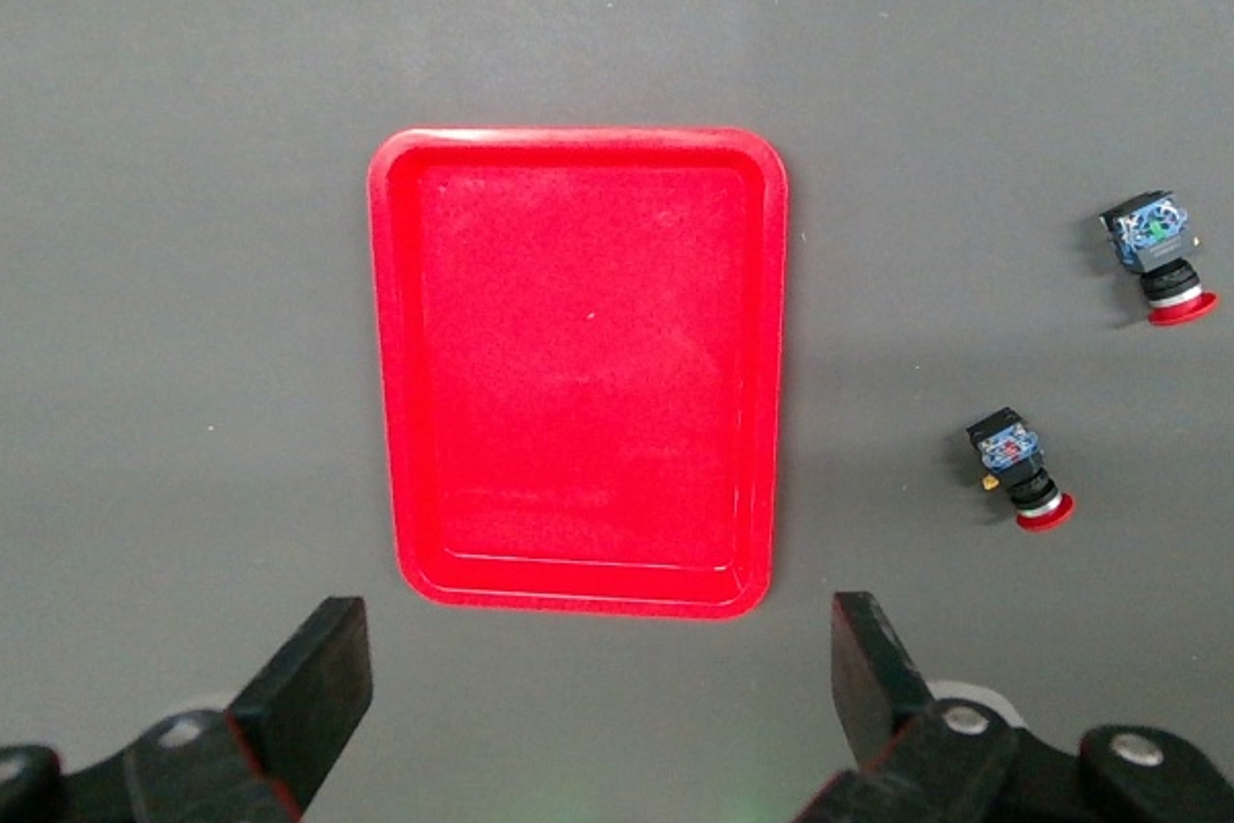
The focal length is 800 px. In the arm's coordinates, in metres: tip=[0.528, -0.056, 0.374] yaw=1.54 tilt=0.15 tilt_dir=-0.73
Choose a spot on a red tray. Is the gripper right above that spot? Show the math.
Red tray: at (580, 281)
Spot straight below the gripper: (693, 323)
Error right in the image ≈ -0.076 m
Error up in the image ≈ 0.029 m
Image right, in the arm's axes = (cos(yaw), sin(yaw)) = (cos(1.54), sin(1.54)) = (0.031, 1.000)
Image up, in the arm's axes = (-sin(yaw), cos(yaw)) = (-1.000, 0.031)
Move = error right × image right + error up × image up = -0.076 × (0.031, 1.000) + 0.029 × (-1.000, 0.031) = (-0.031, -0.075) m
Goal = tip + move = (0.528, -0.056) + (-0.031, -0.075) = (0.497, -0.131) m
Distance to move = √((-0.031)² + (-0.075)²) = 0.081 m
Lined up (within 0.02 m)? 0.081 ≥ 0.02, so no
